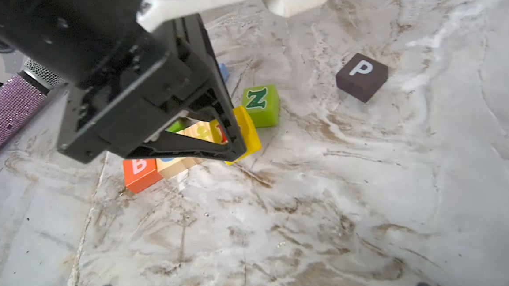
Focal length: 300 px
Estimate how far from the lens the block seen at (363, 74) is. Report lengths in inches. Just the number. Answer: 9.3
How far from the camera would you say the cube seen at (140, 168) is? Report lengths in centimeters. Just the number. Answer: 25.3
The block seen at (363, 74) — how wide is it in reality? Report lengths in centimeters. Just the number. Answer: 3.2
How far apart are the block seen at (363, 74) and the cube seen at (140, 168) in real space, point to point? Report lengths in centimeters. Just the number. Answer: 19.9
